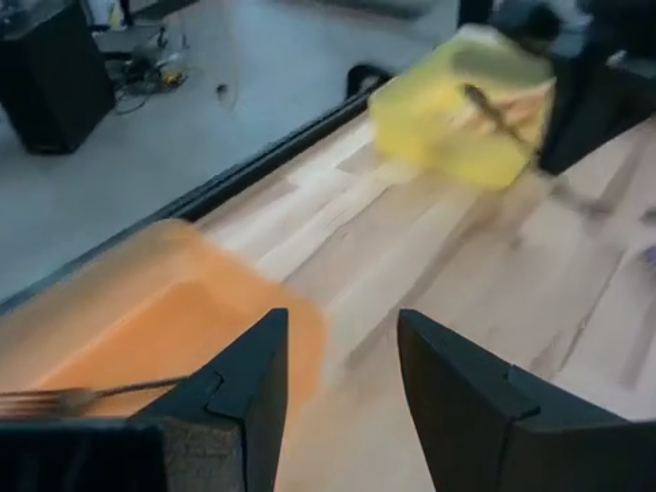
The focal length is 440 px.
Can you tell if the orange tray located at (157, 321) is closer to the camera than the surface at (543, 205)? yep
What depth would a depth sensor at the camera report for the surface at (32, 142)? ~2.18 m
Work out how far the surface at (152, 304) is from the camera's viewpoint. ~0.39 m
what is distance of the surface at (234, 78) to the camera ~2.83 m
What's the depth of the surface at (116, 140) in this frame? ~2.34 m
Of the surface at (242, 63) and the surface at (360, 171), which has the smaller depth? the surface at (360, 171)
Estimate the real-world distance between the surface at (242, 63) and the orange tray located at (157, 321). ~2.94 m
